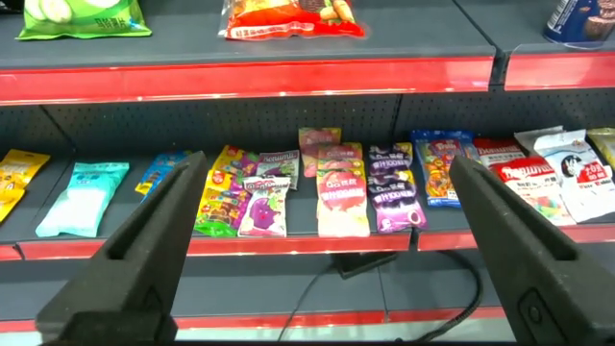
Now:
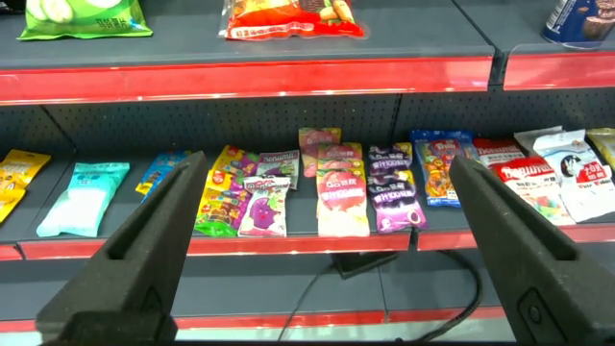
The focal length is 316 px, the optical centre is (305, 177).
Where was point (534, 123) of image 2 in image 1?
[535, 123]
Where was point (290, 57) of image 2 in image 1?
[290, 57]
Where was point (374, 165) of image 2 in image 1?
[374, 165]
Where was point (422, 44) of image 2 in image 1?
[423, 44]
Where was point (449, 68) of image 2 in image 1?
[449, 68]
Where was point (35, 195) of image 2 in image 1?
[34, 195]
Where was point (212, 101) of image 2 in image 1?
[212, 101]
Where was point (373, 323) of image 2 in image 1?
[373, 323]
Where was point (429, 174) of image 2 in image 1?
[429, 174]
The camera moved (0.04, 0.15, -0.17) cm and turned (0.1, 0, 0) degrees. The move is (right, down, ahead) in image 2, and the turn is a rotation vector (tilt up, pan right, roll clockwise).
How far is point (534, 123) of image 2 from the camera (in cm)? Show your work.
Same point in image 1: (535, 123)
Lens distortion: small
Without the rotation = (535, 123) rotated by (-0.1, 0, 0) degrees = (535, 124)
Disparity in x = 535 − 534 = 1 px, too small to triangulate
Depth by eye ≈ 85.9 cm
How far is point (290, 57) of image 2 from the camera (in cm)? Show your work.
Same point in image 1: (290, 57)
Lens distortion: small
Without the rotation = (290, 57) rotated by (-0.1, 0, 0) degrees = (290, 58)
Disparity in y = 58 − 57 = 1 px, too small to triangulate
Depth by eye ≈ 37.5 cm
